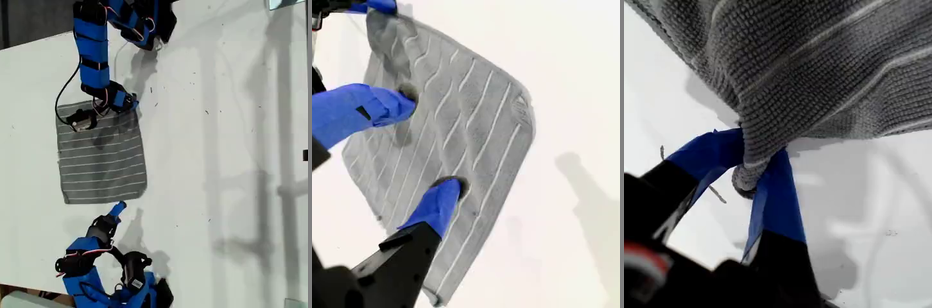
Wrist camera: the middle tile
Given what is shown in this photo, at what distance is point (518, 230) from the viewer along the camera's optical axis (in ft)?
0.880

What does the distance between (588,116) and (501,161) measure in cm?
9.0

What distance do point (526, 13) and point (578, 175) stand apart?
14.6 centimetres

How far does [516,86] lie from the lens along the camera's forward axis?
0.261 metres

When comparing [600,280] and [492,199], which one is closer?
[600,280]

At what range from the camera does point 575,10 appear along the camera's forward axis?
21.9 cm

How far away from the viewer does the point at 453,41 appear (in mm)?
317

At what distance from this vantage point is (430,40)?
13.45 inches

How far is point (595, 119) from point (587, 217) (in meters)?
0.075

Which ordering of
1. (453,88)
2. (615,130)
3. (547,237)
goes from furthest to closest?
(453,88)
(547,237)
(615,130)

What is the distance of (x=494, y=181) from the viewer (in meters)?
0.280

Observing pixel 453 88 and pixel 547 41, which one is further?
pixel 453 88

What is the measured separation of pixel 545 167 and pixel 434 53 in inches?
7.30

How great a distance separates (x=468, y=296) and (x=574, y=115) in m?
0.228

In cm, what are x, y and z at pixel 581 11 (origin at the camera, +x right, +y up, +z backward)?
(8.7, 10.7, -21.5)

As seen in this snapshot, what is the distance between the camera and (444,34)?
327 millimetres

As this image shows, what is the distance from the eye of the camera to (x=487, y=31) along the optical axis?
285 mm

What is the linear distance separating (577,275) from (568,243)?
25 millimetres

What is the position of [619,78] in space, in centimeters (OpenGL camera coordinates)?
(10.6, 5.2, -19.9)

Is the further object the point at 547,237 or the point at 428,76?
the point at 428,76

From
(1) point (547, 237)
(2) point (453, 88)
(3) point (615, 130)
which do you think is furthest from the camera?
(2) point (453, 88)

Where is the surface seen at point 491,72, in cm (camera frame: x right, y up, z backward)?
(2.5, 7.9, -28.0)

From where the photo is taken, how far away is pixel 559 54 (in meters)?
0.230
